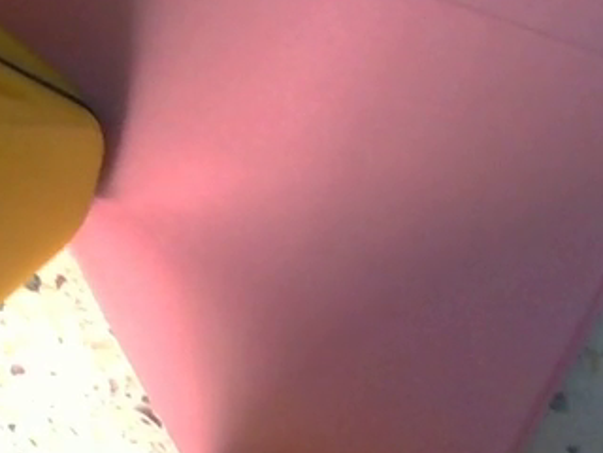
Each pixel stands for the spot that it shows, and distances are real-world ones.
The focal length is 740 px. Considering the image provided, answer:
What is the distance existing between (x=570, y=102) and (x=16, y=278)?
0.181 feet

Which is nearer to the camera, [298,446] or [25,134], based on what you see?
[25,134]

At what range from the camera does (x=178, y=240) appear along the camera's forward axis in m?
0.084

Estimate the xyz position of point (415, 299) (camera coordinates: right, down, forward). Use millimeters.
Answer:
(11, 7, 76)

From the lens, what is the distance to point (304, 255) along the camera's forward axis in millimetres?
78

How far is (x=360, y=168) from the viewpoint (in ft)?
0.240

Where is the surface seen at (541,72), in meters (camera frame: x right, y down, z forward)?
(0.020, -0.013, 0.065)

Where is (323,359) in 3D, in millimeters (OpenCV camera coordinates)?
(2, 15, 81)

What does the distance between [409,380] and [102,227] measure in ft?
0.131

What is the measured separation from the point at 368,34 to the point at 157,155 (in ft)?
0.088

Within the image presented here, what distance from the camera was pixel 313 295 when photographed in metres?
0.080

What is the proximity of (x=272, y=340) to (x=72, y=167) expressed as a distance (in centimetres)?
2.9

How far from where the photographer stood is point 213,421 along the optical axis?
0.090 meters

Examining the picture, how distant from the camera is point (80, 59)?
0.081 m

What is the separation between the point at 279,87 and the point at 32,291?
0.048 m

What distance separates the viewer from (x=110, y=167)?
84mm

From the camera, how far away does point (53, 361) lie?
0.101 metres

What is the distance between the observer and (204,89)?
0.077 m

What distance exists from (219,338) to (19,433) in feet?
0.149
